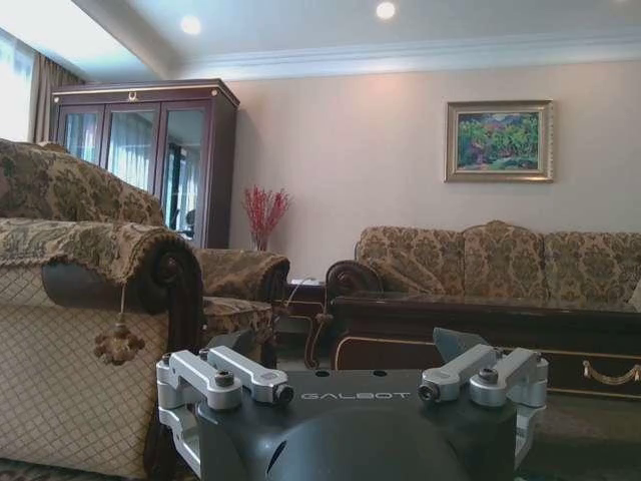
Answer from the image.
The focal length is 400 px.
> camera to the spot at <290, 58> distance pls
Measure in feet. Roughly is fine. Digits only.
11
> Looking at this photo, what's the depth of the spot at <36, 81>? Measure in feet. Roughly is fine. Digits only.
11
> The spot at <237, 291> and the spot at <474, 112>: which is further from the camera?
spot at <474, 112>
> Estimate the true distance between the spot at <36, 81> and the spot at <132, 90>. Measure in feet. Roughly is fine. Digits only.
3
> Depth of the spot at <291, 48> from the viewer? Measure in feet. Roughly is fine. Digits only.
11
